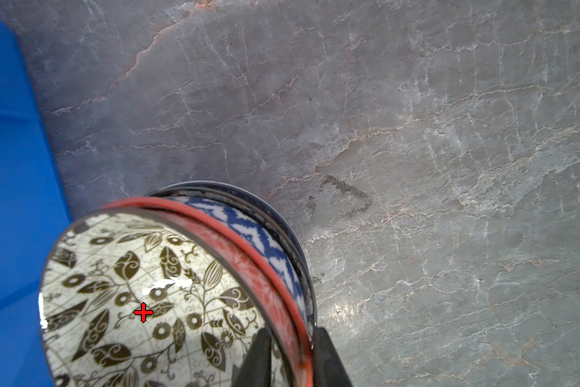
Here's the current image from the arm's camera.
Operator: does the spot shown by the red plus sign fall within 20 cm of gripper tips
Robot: yes
